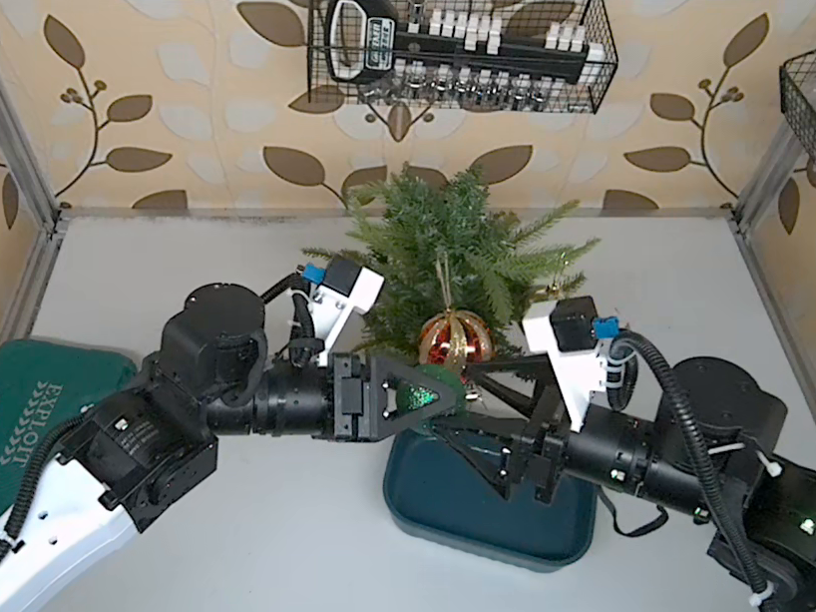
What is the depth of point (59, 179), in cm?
122.0
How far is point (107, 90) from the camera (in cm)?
109.2
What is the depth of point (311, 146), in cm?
117.0
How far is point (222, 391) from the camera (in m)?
0.514
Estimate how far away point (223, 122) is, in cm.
112.8
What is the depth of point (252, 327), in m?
0.495
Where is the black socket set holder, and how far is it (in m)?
(461, 55), 0.851 m
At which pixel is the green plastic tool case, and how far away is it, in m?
(27, 391), 0.964 m
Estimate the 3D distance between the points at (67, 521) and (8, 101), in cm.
84.2
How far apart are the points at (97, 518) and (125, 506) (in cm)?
1.8
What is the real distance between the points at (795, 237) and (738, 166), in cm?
14.3
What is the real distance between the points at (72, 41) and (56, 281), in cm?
36.5
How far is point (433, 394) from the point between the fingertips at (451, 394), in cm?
3.8
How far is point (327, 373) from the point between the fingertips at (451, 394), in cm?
11.1
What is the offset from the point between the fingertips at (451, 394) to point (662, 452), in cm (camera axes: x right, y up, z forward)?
12.7, -2.2, -11.3
